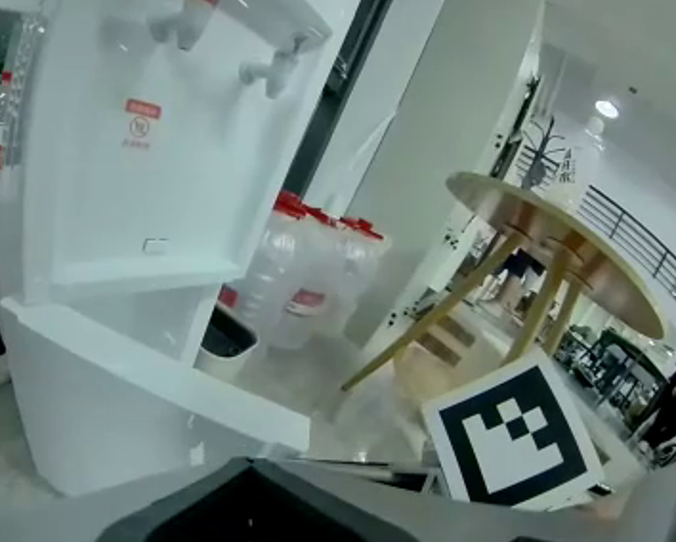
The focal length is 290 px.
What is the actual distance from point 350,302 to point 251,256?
88.0cm

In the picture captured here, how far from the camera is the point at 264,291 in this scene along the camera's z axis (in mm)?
726

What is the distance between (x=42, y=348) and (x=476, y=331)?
1179 mm

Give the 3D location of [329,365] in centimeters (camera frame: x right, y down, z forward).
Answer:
(-2.3, 36.7, 110.1)

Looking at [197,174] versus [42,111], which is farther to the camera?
[197,174]

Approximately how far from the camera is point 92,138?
173 mm

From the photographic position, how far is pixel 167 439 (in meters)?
0.172

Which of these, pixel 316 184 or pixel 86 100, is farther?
pixel 316 184

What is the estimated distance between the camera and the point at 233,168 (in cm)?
33.1

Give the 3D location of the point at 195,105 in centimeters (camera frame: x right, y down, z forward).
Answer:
(-12.9, -17.0, 24.8)

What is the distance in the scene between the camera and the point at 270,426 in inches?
7.44

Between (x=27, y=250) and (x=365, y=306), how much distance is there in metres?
1.314

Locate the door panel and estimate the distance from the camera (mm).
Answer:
[134, 397], 165 mm

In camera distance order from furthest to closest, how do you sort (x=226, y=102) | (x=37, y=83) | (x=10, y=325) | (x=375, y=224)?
(x=375, y=224) > (x=226, y=102) > (x=10, y=325) > (x=37, y=83)

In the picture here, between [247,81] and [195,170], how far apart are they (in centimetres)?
11.5

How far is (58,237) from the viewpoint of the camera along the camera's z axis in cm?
17.3

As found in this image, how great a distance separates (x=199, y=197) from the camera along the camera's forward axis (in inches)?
12.08

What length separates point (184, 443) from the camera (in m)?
0.171
